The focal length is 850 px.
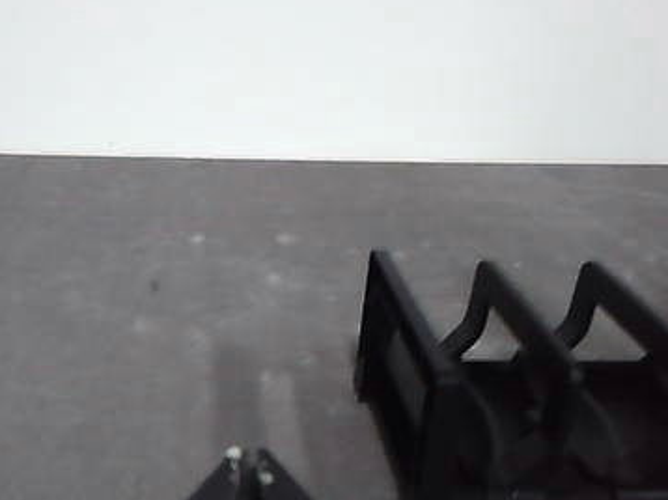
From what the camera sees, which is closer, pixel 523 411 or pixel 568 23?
pixel 523 411

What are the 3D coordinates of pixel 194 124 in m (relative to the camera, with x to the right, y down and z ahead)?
(-0.127, -0.115, 0.776)

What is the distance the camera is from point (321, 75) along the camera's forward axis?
0.782 metres

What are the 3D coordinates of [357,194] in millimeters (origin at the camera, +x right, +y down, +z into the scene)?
(19, -46, 717)

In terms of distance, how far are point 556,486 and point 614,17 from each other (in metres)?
0.577

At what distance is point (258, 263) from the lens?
56.6cm

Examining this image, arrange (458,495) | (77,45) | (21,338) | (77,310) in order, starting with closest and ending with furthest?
(458,495) < (21,338) < (77,310) < (77,45)

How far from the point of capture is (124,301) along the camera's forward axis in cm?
49.7

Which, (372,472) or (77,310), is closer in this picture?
(372,472)

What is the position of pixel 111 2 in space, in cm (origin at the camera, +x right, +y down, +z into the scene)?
(-19.1, -21.1, 72.6)

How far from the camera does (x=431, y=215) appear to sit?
2.255 feet

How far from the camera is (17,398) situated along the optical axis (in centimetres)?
39.0

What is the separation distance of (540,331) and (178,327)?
213 millimetres

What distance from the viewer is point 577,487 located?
345 millimetres

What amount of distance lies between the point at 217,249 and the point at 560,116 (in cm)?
40.6

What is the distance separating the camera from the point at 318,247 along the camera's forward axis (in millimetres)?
604

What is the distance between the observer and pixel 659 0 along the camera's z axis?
810mm

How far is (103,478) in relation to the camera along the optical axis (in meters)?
0.343

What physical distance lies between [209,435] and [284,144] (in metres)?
0.458

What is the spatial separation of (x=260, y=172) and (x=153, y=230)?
0.173 m

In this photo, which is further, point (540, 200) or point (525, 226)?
point (540, 200)

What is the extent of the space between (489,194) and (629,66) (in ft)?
0.664

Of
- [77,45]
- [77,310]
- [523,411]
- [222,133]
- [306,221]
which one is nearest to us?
[523,411]
